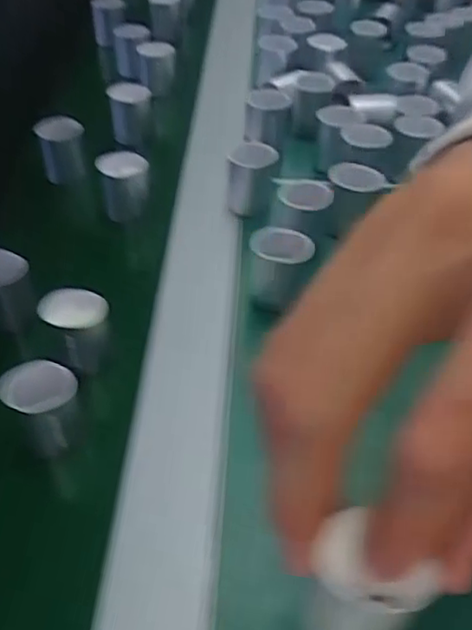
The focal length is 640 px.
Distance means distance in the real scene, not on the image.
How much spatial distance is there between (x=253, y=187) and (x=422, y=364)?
306mm

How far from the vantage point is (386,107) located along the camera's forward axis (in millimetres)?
500

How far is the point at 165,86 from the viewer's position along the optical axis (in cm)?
58.8

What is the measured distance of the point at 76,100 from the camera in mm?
1509

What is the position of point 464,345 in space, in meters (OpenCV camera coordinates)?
(0.044, 0.006, 0.123)

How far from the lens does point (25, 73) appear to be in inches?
58.31

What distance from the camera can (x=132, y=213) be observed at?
44.5cm

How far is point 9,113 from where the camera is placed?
1.526 m

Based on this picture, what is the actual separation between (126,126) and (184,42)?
0.869ft

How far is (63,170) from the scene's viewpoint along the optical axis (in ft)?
1.560

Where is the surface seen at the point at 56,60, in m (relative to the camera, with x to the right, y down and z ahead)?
(-0.383, -0.528, 1.459)

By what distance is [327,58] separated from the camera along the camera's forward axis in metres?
0.552

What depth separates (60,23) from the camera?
139.7 cm

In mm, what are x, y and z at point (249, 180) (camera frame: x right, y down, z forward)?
(9, -80, 416)
